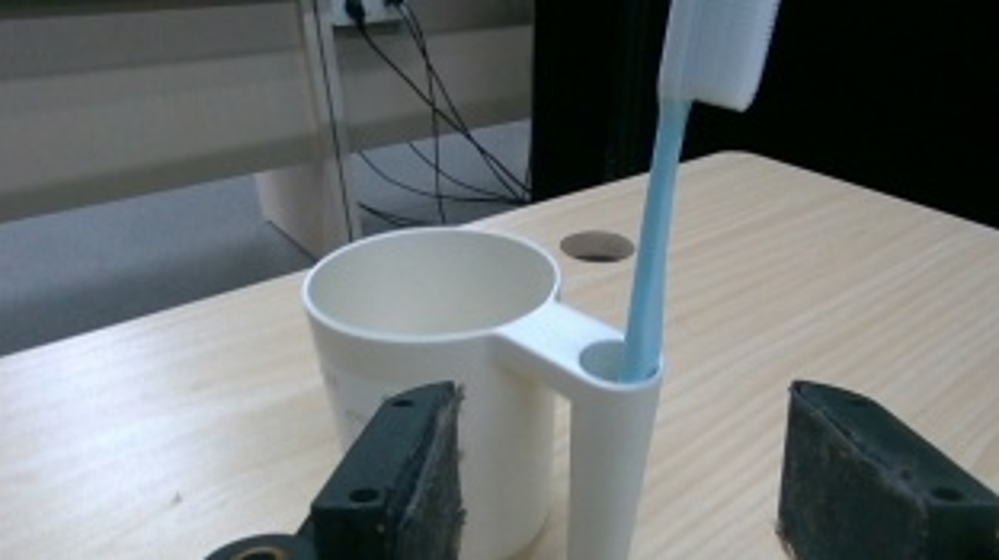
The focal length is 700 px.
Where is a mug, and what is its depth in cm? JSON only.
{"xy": [433, 305], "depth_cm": 24.1}
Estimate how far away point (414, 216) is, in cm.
187.6
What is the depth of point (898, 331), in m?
0.373
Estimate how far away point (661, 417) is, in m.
0.306
